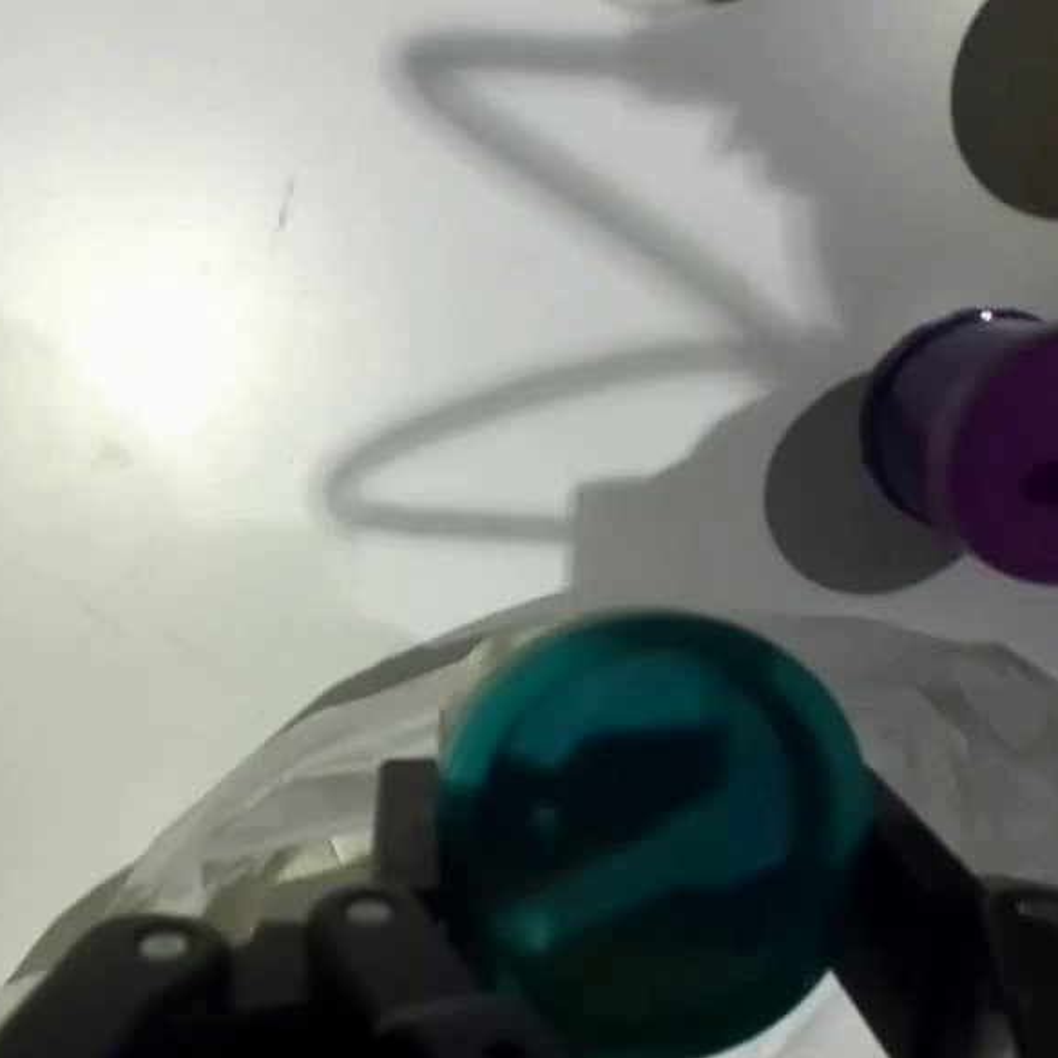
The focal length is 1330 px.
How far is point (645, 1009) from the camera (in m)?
0.151
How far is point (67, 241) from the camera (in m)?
0.282
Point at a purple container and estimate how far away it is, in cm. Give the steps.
Pixel: (1037, 419)
Edges: (1022, 579), (1055, 324)
Apparent span = sqrt((1055 - 1022)^2 + (579 - 324)^2) = 257 px
Actual span ≈ 4.3 cm
Distance = focal length * actual span / apparent span = 1330 * 4.3 / 257 = 22.3 cm
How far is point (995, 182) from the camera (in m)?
0.265
